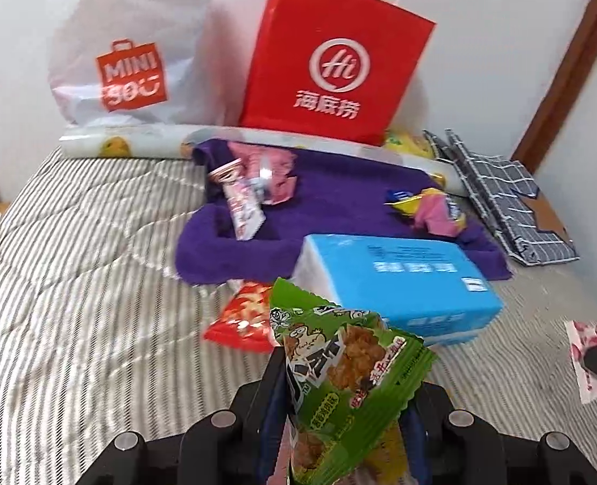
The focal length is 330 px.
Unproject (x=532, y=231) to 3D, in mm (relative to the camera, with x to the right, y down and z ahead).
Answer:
(408, -28, 477)

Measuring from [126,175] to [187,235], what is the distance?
0.184 m

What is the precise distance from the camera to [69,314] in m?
0.202

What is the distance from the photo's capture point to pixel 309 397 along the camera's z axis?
0.299 feet

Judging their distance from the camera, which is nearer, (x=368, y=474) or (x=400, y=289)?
(x=368, y=474)

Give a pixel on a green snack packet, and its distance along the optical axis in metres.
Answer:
(347, 383), 0.086 metres

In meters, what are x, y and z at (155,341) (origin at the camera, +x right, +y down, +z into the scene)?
(-0.101, 0.065, 0.207)

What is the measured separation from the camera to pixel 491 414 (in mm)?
209

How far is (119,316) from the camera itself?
0.703 ft

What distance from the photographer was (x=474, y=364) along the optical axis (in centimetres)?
24.9

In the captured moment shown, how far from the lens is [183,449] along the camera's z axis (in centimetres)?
6.1

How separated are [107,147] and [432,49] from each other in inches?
22.44

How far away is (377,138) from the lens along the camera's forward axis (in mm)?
513

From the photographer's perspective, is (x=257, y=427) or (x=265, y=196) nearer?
(x=257, y=427)

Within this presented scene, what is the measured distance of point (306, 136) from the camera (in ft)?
1.463

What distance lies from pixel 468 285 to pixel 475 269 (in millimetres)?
30

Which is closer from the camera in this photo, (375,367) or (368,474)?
(375,367)

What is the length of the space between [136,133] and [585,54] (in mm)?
931
